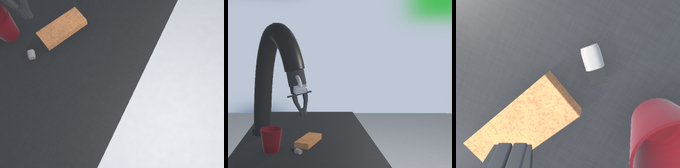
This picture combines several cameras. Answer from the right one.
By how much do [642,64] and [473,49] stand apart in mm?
198

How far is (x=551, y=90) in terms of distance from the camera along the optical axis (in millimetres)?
227

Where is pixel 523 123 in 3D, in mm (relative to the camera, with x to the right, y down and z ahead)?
(-53, 47, 243)

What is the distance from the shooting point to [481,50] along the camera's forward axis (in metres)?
0.254

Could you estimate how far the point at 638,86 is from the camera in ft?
0.771

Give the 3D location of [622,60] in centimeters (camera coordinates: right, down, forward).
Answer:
(6.0, -2.6, 23.1)

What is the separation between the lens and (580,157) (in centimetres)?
27.1

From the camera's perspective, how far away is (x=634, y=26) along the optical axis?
0.722ft

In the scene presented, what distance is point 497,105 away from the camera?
0.888 feet

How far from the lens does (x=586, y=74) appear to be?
24.1 cm

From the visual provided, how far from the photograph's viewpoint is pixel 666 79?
228mm

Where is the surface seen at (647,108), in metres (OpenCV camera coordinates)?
(0.082, 0.025, 0.208)

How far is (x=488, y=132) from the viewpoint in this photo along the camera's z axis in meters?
0.254

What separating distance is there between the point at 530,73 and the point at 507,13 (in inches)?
2.75
